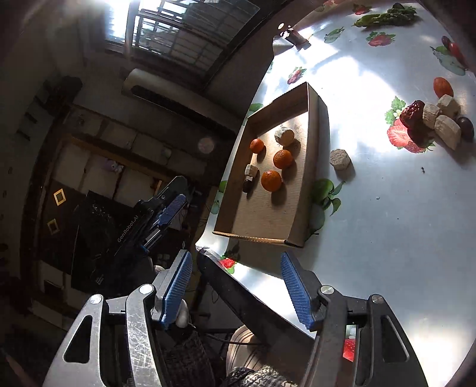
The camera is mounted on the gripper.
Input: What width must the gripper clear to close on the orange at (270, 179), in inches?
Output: 1.3 inches.
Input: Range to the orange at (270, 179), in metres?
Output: 0.280 metres.
